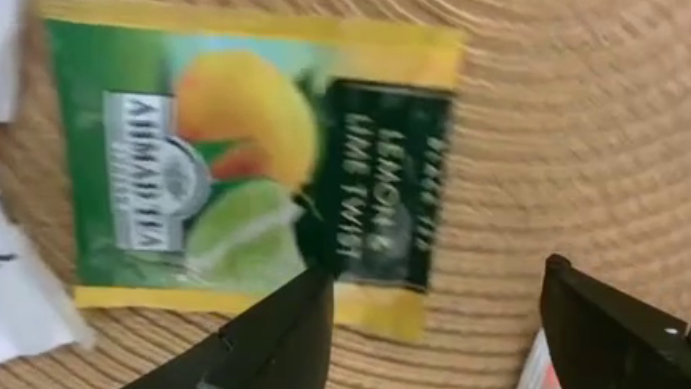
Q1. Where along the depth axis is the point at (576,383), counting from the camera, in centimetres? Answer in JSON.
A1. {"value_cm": 9}

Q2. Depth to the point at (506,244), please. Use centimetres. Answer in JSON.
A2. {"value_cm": 14}

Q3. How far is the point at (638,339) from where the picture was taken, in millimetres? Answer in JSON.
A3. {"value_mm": 68}

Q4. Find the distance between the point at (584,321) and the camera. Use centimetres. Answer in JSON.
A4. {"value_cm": 8}

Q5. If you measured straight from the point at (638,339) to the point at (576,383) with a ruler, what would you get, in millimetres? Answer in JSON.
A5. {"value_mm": 23}

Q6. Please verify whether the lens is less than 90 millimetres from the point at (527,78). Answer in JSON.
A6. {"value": false}

